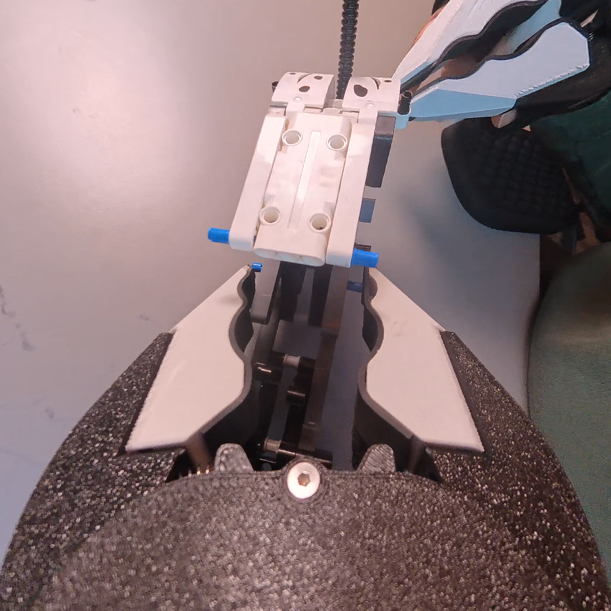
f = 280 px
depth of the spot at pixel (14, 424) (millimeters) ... 122
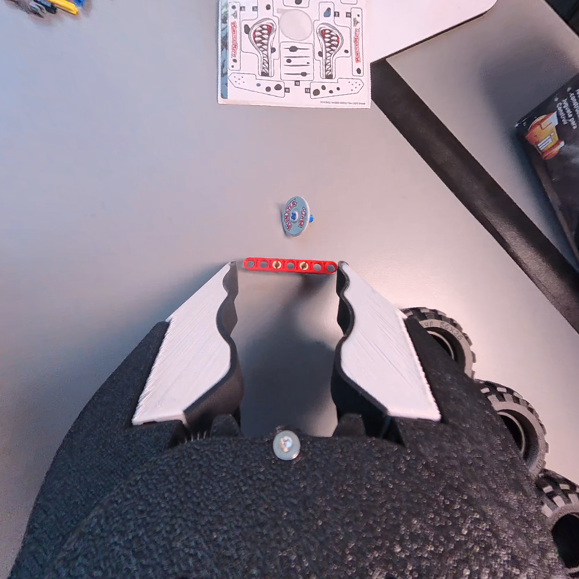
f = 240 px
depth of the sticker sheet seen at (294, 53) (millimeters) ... 170
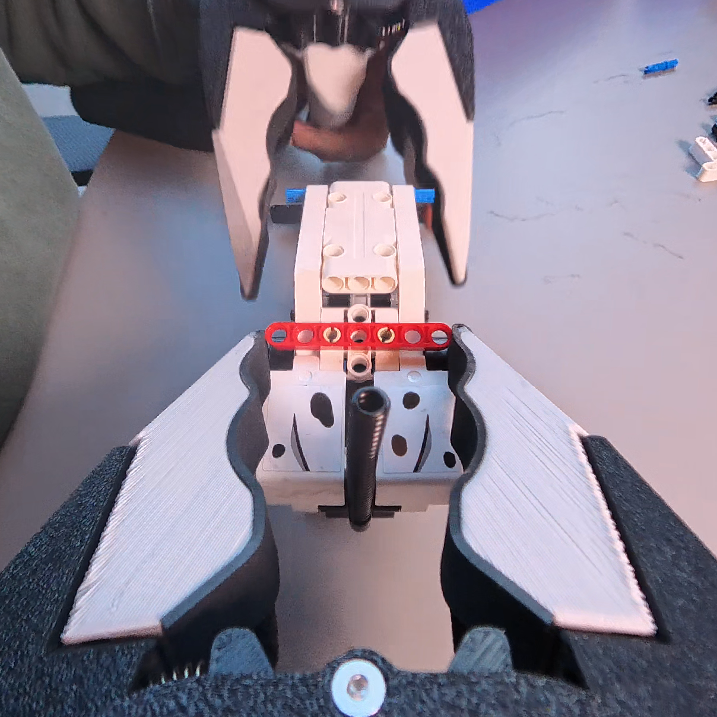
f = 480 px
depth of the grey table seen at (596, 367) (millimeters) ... 224
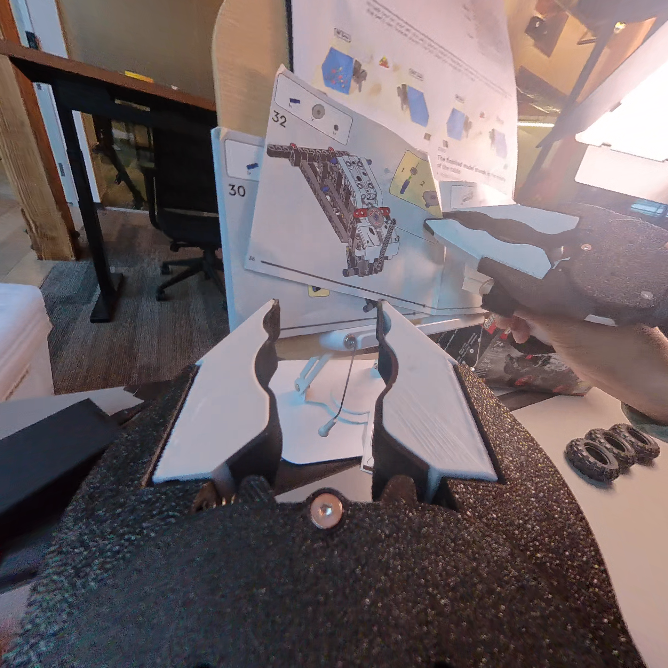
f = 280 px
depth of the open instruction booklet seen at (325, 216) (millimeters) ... 199
